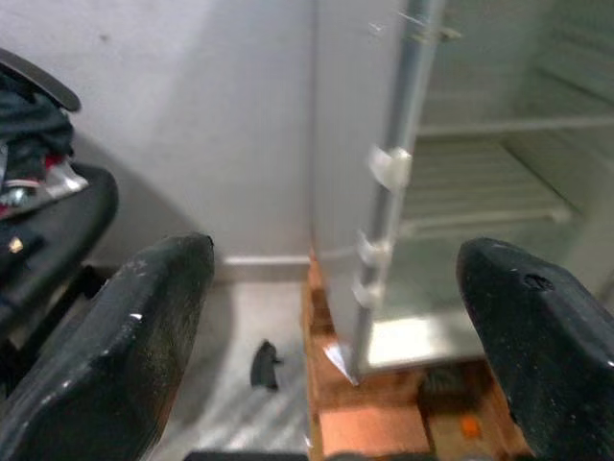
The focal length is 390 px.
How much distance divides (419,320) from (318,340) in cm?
20.1

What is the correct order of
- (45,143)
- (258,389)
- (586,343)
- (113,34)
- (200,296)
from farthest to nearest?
(258,389) → (113,34) → (45,143) → (200,296) → (586,343)

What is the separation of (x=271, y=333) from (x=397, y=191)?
654 millimetres

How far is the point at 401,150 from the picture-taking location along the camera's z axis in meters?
0.40

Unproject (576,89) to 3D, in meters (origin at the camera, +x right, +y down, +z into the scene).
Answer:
(0.428, -0.227, 0.616)

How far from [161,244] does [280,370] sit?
2.900ft

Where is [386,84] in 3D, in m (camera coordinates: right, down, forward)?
(0.071, -0.137, 0.364)

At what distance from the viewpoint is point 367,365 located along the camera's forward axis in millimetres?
669

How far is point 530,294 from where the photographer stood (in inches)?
2.74

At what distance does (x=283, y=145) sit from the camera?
0.85 metres

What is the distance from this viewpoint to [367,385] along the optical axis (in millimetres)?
740

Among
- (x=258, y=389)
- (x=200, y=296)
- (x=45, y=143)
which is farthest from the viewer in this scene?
(x=258, y=389)

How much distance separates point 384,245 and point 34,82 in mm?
624

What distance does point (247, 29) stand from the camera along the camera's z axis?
0.71 metres

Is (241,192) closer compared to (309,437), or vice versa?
(309,437)

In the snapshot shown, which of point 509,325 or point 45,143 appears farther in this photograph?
point 45,143

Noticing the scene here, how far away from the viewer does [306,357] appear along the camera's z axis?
927mm

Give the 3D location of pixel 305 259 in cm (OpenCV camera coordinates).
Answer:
(-1.3, 7.8, 104.0)

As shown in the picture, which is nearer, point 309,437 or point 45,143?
point 45,143

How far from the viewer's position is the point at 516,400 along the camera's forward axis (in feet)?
0.25

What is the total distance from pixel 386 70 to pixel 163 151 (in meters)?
0.63

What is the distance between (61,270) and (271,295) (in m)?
0.57

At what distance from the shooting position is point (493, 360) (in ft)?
0.27
